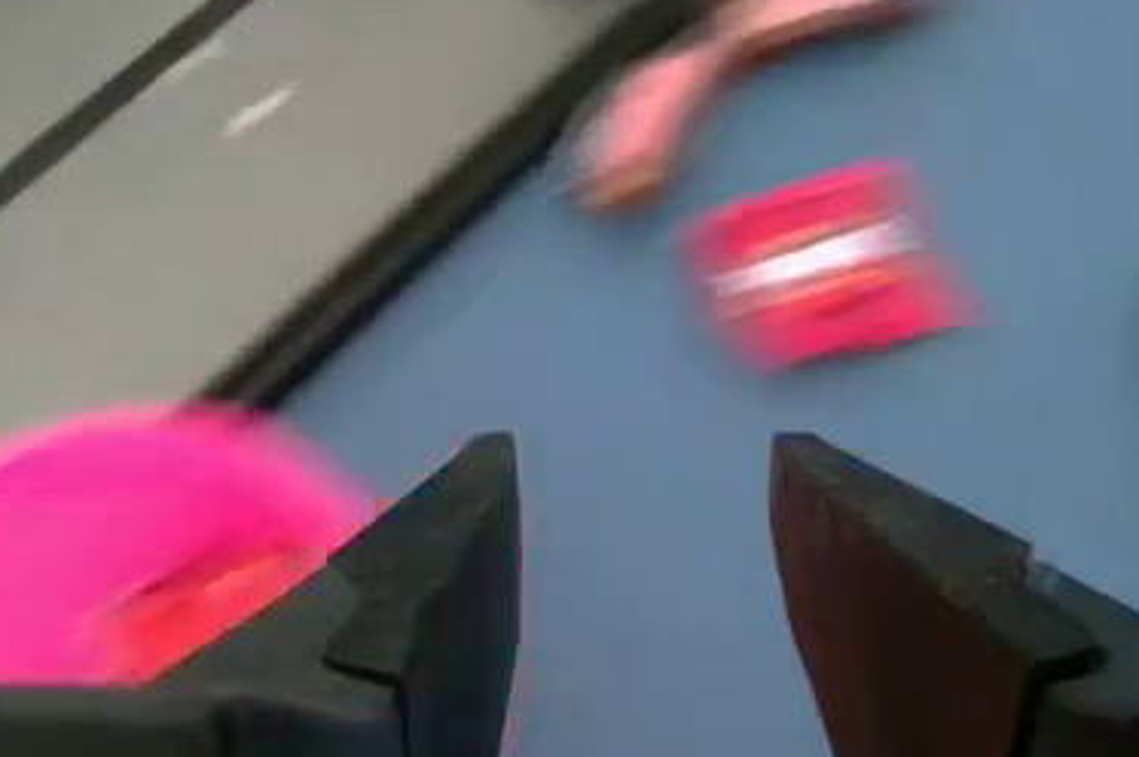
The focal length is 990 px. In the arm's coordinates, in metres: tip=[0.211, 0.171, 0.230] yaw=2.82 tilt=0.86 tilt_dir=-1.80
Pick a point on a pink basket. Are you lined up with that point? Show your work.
Pink basket: at (74, 541)
Spot straight below the gripper: (672, 739)
Error right in the image ≈ -0.172 m
Error up in the image ≈ 0.048 m
Image right, in the arm's axes = (cos(yaw), sin(yaw)) = (cos(2.82), sin(2.82)) = (-0.949, 0.316)
Image up, in the arm's axes = (-sin(yaw), cos(yaw)) = (-0.316, -0.949)
Move = error right × image right + error up × image up = -0.172 × (-0.949, 0.316) + 0.048 × (-0.316, -0.949) = (0.148, -0.100) m
New position = tip + move = (0.211, 0.171) + (0.148, -0.100) = (0.359, 0.071) m
Distance to move = √(0.148² + (-0.100)²) = 0.179 m
Lined up (within 0.02 m)? 0.179 ≥ 0.02, so no
